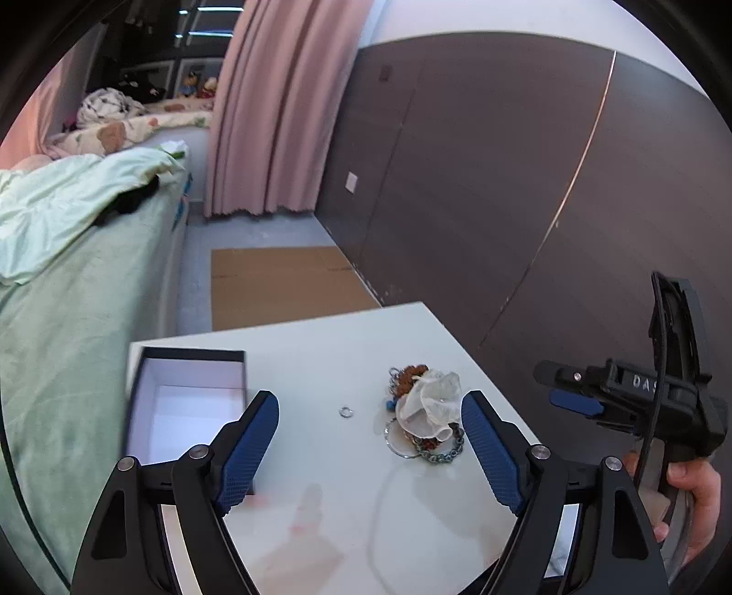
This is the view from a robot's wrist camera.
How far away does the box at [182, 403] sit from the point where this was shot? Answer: 0.229 meters
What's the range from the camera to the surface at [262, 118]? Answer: 1.129 meters
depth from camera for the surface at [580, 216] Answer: 0.483 meters
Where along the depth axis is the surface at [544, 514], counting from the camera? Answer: 0.047 meters
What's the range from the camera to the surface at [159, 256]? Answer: 0.491 meters
